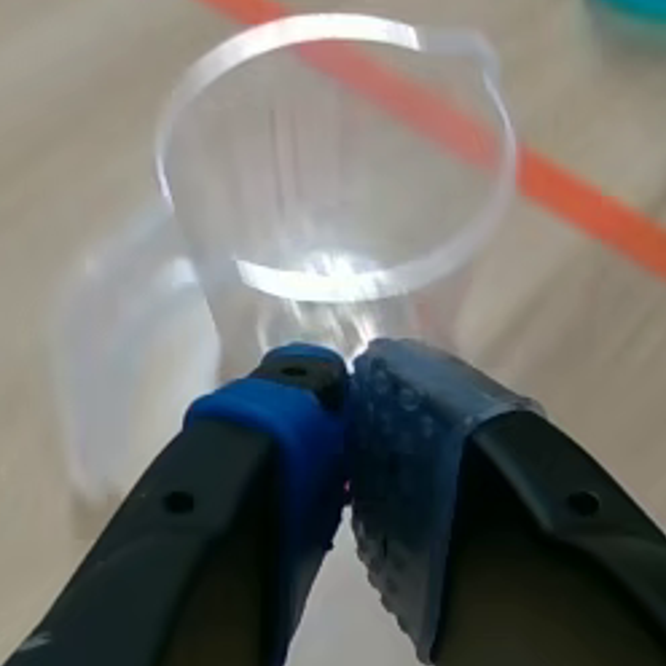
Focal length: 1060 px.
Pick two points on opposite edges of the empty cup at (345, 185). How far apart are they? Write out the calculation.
True size ≈ 9.6 cm
Edge pixels: (165, 207), (514, 165)
Apparent size = √((514 − 165)² + (207 − 165)²) = 352 px
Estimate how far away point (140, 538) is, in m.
0.08
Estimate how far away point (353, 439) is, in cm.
10.2
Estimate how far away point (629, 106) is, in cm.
40.7
